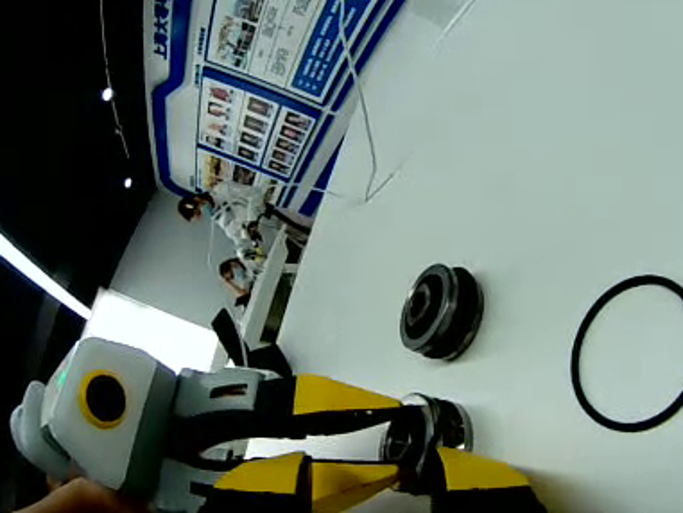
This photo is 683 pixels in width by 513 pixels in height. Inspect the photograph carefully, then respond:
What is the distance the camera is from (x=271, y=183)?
3850 millimetres

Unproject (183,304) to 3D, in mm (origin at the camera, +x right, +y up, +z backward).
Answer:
(-1807, -522, -4037)

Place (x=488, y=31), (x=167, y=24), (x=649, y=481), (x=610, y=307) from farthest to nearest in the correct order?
(x=167, y=24), (x=488, y=31), (x=610, y=307), (x=649, y=481)

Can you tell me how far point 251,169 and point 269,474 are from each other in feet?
12.643

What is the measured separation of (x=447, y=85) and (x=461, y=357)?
10.69 inches

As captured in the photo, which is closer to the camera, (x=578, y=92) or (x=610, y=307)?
(x=610, y=307)

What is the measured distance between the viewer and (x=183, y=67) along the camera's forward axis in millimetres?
2653

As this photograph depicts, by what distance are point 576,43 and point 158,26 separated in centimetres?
313.2

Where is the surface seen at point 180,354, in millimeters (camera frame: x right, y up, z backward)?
(-1812, -1060, -3848)

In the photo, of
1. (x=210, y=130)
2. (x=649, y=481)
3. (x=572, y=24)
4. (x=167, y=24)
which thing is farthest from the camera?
(x=210, y=130)

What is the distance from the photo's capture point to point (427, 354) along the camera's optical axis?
0.528 feet

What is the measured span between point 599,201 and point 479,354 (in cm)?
7.7

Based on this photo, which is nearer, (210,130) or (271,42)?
(271,42)

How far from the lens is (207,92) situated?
2.886 meters

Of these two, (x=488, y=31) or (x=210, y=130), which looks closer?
(x=488, y=31)

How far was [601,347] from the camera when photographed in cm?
8.8

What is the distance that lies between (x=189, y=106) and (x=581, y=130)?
355.6 centimetres

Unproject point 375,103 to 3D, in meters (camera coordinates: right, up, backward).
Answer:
(0.066, 0.316, -0.732)

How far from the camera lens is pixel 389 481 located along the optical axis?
0.410 ft

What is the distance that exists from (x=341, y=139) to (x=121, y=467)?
318.5cm

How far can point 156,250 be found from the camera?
414.7 centimetres

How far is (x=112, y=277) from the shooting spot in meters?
3.914

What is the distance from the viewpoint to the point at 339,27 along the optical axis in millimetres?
2158
